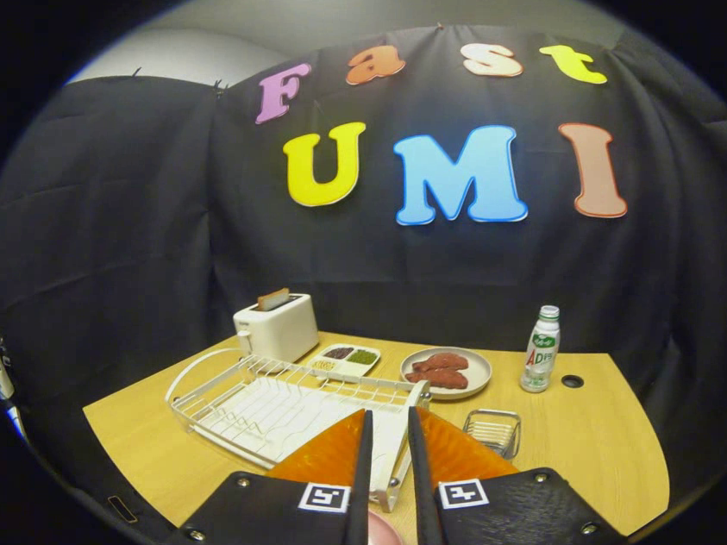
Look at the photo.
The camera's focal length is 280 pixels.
the tabletop at (586, 443) camera depth (inches)	9.7
the dish rack at (276, 404) camera depth (inches)	18.4
point (255, 258) camera depth (inches)	39.2
point (492, 379) camera depth (inches)	20.0
